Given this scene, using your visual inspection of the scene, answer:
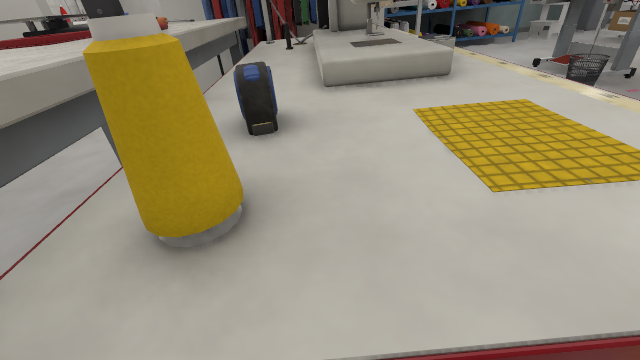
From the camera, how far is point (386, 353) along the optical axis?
109mm

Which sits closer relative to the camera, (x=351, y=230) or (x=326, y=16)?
(x=351, y=230)

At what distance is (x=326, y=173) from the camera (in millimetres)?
226

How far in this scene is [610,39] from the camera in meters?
4.34

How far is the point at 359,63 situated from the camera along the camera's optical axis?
42.8cm

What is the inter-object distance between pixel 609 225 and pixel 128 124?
0.826 feet

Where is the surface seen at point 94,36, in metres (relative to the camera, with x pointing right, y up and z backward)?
(-0.097, 0.062, -0.123)

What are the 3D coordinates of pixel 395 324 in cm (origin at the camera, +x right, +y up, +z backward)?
(3.1, -6.0, -11.9)

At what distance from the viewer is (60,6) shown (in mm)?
3884

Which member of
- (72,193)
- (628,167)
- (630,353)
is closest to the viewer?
(630,353)

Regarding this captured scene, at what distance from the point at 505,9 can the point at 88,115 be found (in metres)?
7.17

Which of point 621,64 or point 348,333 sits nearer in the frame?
point 348,333

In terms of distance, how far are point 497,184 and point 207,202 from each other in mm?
186

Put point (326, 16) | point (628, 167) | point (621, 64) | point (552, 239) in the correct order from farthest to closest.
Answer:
point (621, 64) > point (326, 16) > point (628, 167) > point (552, 239)

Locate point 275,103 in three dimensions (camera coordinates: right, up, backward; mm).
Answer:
(-47, 81, -303)

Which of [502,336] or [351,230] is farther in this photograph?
[351,230]

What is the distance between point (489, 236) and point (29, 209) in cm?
232.0

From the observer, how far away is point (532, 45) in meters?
4.46

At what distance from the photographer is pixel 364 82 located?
17.47 inches

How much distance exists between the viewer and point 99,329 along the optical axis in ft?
0.42

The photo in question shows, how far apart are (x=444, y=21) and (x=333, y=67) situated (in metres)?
6.34

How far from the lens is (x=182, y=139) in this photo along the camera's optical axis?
0.14 metres

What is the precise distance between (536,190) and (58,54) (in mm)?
480
